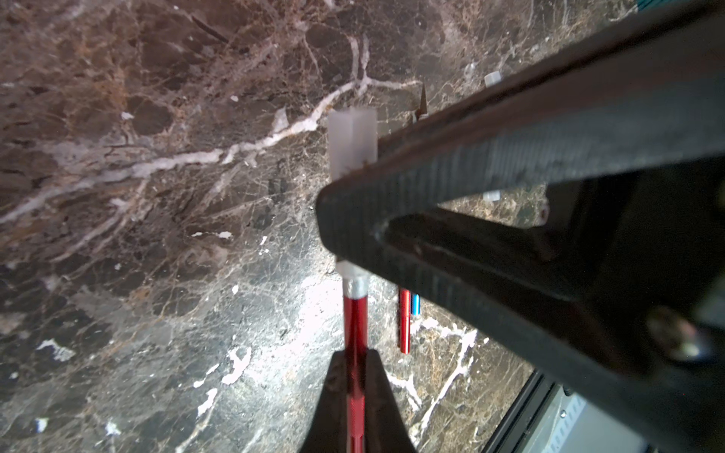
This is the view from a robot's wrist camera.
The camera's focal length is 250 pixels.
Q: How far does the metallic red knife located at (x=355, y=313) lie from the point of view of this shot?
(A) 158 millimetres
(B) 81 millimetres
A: (B)
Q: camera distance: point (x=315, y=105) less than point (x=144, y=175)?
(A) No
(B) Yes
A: (A)
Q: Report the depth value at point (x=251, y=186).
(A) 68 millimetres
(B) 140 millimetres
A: (B)
